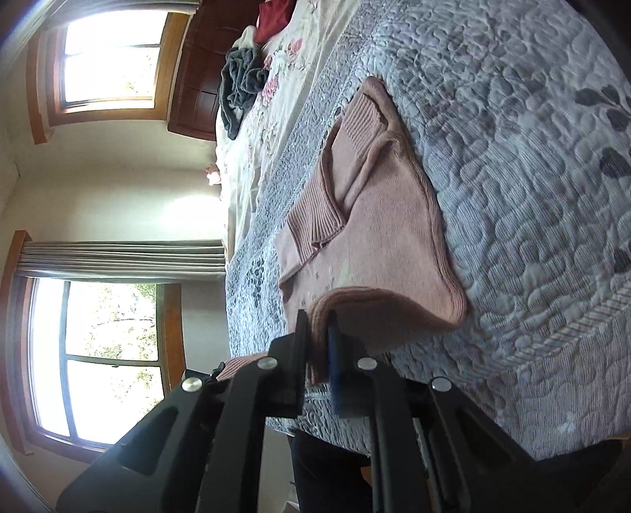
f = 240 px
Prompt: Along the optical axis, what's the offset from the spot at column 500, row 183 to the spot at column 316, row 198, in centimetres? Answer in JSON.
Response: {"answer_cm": 30}

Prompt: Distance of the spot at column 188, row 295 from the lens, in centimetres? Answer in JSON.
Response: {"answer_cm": 164}

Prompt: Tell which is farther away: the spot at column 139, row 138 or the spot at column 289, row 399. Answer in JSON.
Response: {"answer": "spot at column 139, row 138"}

